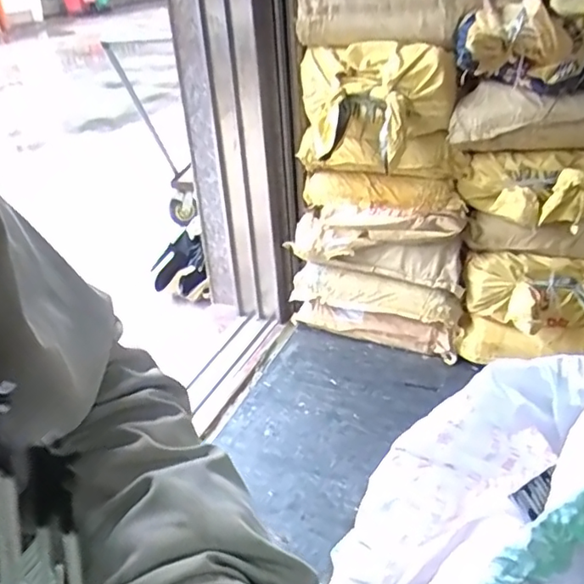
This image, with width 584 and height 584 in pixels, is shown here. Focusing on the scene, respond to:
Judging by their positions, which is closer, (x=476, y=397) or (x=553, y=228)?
(x=476, y=397)

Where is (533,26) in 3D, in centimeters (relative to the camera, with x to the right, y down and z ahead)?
(49.8, -54.7, 121.7)

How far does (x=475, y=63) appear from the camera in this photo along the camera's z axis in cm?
124.6

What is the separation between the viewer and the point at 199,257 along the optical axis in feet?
7.320

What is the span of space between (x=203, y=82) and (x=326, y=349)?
83.6cm

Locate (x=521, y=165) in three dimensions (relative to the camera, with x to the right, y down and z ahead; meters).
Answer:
(0.528, -0.292, 1.356)

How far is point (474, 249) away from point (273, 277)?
611 millimetres

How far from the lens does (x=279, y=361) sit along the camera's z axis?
173.1 cm

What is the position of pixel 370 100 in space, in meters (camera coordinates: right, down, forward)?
(0.192, -0.467, 1.439)

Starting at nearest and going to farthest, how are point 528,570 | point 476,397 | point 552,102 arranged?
point 528,570
point 476,397
point 552,102

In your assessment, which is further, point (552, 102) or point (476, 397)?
point (552, 102)

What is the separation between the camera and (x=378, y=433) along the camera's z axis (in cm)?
141.2

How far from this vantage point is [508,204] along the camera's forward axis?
1.374 metres

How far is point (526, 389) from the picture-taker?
633mm

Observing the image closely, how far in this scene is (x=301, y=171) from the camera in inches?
65.45

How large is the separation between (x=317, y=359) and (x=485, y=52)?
918mm

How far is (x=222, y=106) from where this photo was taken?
1.647m

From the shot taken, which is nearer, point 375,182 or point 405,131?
point 405,131

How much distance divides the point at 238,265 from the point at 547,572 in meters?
1.569

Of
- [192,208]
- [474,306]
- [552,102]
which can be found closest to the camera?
[552,102]

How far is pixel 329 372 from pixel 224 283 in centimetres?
52.3

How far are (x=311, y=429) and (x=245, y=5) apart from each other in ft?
3.482

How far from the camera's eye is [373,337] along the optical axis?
68.96 inches
